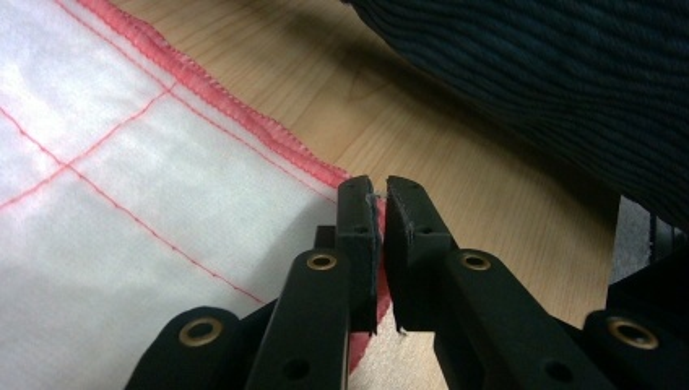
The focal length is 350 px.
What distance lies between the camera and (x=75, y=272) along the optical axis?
0.297 ft

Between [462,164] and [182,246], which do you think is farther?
[462,164]

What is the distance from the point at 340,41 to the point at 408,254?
0.378 ft

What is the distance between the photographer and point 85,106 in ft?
0.359

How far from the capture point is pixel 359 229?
0.261 feet

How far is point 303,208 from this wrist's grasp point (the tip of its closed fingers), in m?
0.024

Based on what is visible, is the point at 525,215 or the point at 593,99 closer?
the point at 593,99

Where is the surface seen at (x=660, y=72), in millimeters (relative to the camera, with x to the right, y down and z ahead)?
(84, -33, 93)

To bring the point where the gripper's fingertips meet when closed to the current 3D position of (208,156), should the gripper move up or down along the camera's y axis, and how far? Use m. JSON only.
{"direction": "up", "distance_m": 0.020}

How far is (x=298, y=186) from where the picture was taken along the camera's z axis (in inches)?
4.72

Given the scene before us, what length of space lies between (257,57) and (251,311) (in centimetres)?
9.5

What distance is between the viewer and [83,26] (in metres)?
0.121

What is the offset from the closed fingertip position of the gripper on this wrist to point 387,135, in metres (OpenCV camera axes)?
(0.008, -0.031, 0.028)

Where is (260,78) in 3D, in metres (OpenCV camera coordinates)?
(-0.032, -0.045, 0.134)

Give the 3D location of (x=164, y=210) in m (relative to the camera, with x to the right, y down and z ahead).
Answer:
(-0.053, 0.004, 0.103)

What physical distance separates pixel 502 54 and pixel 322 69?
0.069 metres

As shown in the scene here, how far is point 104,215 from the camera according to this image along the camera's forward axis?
0.098 metres

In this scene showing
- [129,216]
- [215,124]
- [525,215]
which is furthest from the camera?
[525,215]

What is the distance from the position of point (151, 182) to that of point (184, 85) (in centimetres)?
3.9

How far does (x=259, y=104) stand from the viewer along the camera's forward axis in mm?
129

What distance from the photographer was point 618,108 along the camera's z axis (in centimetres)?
10.9

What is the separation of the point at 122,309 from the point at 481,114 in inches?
6.18

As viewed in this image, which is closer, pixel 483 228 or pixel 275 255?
pixel 275 255

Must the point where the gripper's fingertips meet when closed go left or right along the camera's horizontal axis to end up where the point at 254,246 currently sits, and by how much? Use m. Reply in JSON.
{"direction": "left", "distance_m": 0.037}

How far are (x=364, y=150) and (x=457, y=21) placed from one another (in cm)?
5.4

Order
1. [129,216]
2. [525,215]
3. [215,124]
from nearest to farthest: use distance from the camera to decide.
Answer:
[129,216] < [215,124] < [525,215]

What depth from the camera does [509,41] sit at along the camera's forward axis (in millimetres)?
111
